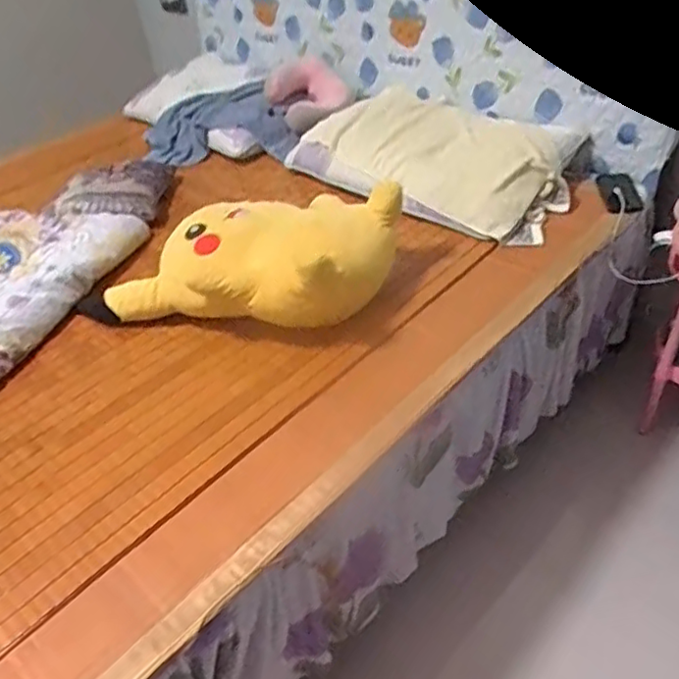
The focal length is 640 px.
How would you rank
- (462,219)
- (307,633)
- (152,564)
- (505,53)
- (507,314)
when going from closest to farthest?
(152,564) → (307,633) → (507,314) → (462,219) → (505,53)

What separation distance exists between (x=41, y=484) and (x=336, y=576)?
18.87 inches

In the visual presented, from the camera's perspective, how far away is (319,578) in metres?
0.96

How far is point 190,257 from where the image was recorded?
1.25m

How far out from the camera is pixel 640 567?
152.0 centimetres

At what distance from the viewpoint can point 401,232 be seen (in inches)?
59.14

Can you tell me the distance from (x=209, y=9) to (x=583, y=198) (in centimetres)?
163.0

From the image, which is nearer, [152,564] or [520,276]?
[152,564]

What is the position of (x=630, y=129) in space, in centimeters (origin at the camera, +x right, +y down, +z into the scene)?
(66.8, -48.3, 147.4)

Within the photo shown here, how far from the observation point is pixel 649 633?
150.4 centimetres

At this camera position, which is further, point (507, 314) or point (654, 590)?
point (654, 590)

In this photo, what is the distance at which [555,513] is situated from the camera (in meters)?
1.73

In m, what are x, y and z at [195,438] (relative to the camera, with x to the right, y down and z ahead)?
(-0.233, 0.160, 1.041)

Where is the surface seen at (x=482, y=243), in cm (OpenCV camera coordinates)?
(30.6, -20.5, 137.4)

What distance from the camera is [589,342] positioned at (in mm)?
1451

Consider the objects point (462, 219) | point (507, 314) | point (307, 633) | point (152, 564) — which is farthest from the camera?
point (462, 219)

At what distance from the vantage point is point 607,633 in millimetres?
1534

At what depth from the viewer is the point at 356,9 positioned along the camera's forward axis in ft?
6.20

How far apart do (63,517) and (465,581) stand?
1138 millimetres

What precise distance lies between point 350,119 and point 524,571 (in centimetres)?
128.7

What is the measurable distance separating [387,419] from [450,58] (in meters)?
1.17

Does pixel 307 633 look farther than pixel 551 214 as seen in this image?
No

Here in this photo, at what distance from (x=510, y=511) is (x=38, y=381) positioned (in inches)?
48.42
